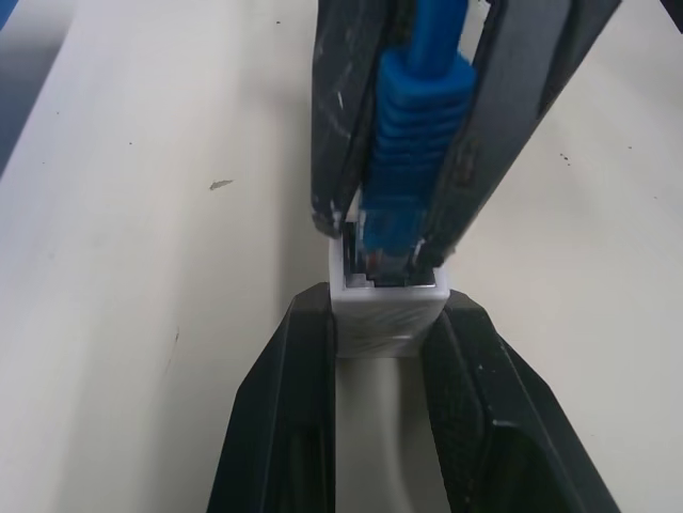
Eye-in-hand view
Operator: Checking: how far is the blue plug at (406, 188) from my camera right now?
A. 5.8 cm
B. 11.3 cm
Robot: A
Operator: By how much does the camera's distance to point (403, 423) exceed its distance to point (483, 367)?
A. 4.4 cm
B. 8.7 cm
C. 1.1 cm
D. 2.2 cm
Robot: D
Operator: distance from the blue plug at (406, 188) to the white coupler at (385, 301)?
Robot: 2.3 cm
